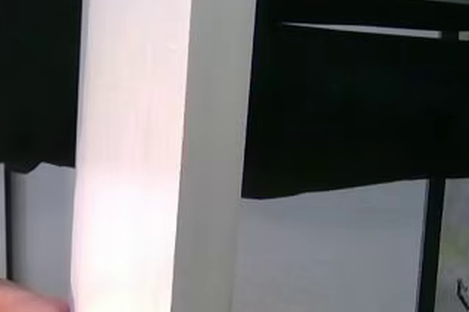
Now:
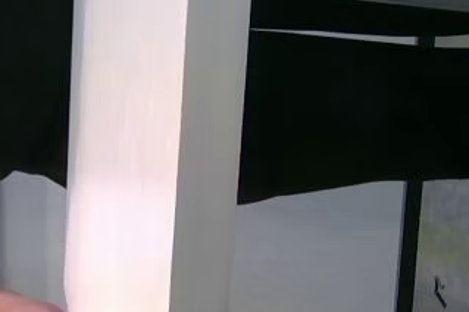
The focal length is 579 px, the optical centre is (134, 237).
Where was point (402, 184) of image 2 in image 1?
[423, 185]
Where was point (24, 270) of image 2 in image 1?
[44, 269]
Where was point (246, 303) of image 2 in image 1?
[266, 305]
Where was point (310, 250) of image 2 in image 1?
[331, 252]
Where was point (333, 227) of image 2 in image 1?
[353, 228]
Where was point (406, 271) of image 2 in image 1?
[427, 273]
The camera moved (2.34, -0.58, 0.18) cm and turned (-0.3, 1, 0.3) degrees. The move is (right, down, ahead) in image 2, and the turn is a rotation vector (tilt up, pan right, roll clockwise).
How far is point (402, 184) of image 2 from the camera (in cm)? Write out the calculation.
Same point in image 1: (423, 185)
Lens distortion: small
Without the rotation = (423, 185) rotated by (0.3, -1, -0.3) degrees = (410, 181)
Disparity in x = 410 - 402 = 8 px, too small to triangulate
Depth ≈ 135.6 cm
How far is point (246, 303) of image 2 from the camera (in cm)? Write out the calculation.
Same point in image 1: (266, 305)
Lens distortion: small
Without the rotation = (266, 305) rotated by (0.3, -1, -0.3) degrees = (256, 301)
Disparity in x = 256 - 246 = 10 px
Pixels from centre = 256 - 134 = 122 px
Depth = (focal length * move right - pixels from centre * move ahead) / disparity = (579 * 2.34 - 122 * 0.18) / 10 = (1354.86 - 21.96) / 10 = 1332.9 / 10 = 133.3 cm
